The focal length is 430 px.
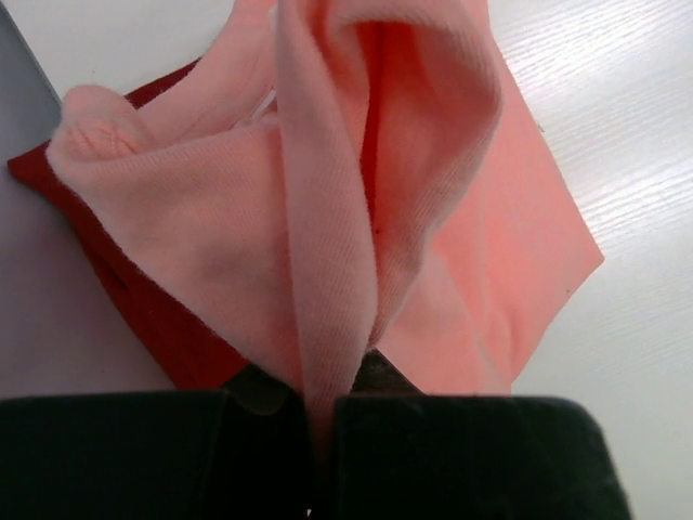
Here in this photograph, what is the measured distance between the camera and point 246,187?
0.348ft

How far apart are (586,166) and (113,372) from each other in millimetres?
336

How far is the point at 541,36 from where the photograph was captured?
264 mm

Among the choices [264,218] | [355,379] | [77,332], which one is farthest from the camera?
[77,332]

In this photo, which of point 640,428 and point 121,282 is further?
point 640,428

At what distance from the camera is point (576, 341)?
0.32 m

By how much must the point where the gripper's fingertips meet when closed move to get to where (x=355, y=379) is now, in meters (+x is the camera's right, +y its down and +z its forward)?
(0.007, 0.006, -0.067)

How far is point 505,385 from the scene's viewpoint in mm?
313

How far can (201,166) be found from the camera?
0.10 meters

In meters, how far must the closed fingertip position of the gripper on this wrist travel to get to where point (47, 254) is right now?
0.20

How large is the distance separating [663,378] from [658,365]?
0.01 m

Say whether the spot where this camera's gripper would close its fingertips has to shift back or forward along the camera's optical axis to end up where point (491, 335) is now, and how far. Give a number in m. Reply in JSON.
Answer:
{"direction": "forward", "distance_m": 0.151}

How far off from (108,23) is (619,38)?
1.049ft

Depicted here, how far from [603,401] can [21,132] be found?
45.0 cm

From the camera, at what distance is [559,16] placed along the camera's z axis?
0.26 m

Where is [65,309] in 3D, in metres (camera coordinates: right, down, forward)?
(-0.164, 0.025, 0.242)

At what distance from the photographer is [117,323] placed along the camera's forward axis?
0.916ft

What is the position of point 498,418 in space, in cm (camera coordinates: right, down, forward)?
(1.2, 1.2, 3.3)

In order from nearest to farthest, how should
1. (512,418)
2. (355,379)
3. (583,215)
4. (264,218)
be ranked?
1. (512,418)
2. (355,379)
3. (264,218)
4. (583,215)

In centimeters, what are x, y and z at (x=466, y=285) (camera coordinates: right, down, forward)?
(7.6, 1.3, 27.6)

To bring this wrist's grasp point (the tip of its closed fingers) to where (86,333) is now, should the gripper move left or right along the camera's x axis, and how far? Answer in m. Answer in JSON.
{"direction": "left", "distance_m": 0.151}

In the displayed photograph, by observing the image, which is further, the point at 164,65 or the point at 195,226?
the point at 164,65

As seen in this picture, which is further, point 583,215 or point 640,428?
point 640,428

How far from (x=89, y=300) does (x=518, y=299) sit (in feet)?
0.94

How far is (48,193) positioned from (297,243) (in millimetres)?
230

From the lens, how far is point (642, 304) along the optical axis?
0.31m

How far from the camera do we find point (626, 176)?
11.33 inches
